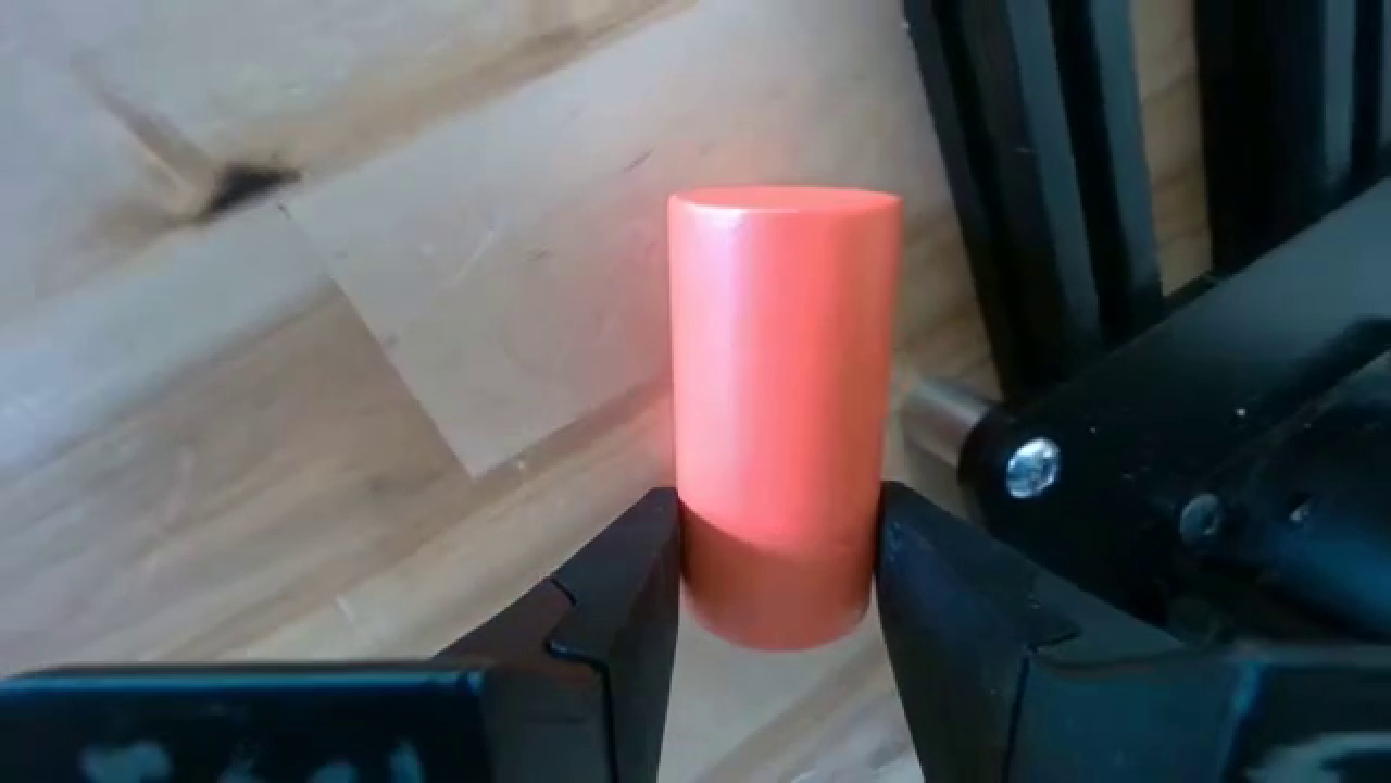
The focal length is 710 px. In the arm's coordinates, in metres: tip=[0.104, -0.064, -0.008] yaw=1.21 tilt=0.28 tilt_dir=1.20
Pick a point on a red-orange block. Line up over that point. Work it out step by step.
Red-orange block: at (783, 414)
Where the gripper would land: (777, 515)
Gap right in the image: about -0.006 m
Gap up in the image: about 0.024 m
Image right, in the arm's axes = (cos(yaw), sin(yaw)) = (cos(1.21), sin(1.21)) = (0.353, 0.936)
Image up, in the arm's axes = (-sin(yaw), cos(yaw)) = (-0.936, 0.353)
Move = gap right * image right + gap up * image up = -0.006 * (0.353, 0.936) + 0.024 * (-0.936, 0.353) = (-0.025, 0.003) m
Goal = tip + move = (0.104, -0.064) + (-0.025, 0.003) = (0.079, -0.061) m
Distance to move = sqrt((-0.025)^2 + 0.003^2) = 0.025 m
Lined up before the move (within 0.02 m)? 0.025 >= 0.02, so no
